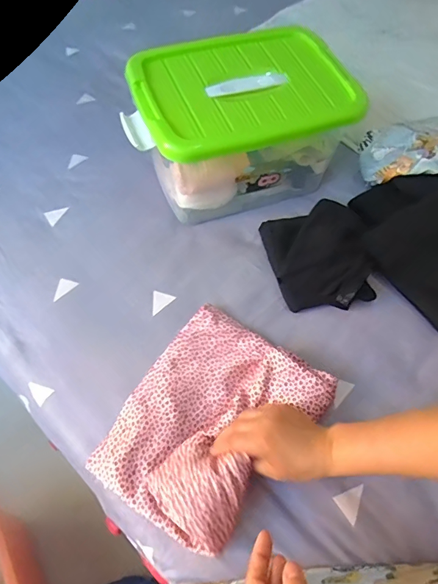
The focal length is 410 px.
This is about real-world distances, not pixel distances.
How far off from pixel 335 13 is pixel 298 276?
77.1cm

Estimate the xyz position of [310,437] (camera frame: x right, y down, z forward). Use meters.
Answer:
(0.101, 0.160, 0.447)

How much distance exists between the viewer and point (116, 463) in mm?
497

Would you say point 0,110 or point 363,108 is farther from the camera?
point 0,110

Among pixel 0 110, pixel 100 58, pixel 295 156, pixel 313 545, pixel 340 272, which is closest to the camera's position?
pixel 313 545

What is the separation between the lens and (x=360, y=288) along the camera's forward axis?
621mm

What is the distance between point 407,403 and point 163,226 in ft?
1.542

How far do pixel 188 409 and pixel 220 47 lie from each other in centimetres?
56.6

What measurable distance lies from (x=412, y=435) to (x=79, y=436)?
0.407 metres

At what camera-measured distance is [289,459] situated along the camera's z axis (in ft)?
1.450

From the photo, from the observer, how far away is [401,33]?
0.988m

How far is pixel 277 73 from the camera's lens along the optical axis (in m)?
0.645

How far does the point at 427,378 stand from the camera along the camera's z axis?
0.569m

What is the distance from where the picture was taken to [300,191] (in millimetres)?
750

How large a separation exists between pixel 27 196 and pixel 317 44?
0.573 meters

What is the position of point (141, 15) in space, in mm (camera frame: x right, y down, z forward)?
(-209, -743, 1094)

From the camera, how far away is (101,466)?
0.500 m

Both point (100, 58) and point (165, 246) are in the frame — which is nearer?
point (165, 246)

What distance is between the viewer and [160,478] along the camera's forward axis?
18.36 inches

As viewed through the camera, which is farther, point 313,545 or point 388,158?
point 388,158

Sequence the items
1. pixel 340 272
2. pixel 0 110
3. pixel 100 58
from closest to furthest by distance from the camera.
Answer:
pixel 340 272 → pixel 0 110 → pixel 100 58

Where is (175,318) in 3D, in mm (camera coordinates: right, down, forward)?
(-66, 40, 614)

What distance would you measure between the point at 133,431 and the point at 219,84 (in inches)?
20.54
